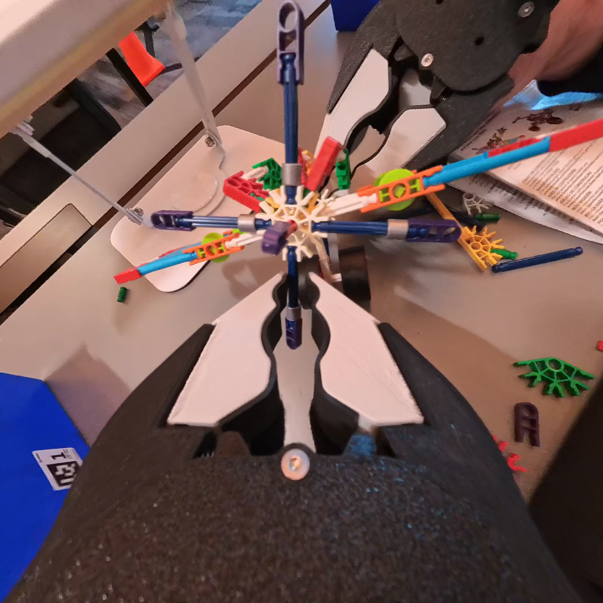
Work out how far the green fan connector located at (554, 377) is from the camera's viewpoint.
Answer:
It's 6.1 in away.
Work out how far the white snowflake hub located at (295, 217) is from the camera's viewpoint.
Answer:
It's 4.9 in away.
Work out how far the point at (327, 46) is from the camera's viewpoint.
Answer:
It's 14.7 in away.
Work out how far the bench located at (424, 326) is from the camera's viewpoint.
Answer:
It's 7.5 in away.
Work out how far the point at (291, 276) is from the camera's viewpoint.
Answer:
It's 5.3 in away.
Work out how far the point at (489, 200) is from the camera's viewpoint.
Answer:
It's 8.3 in away.
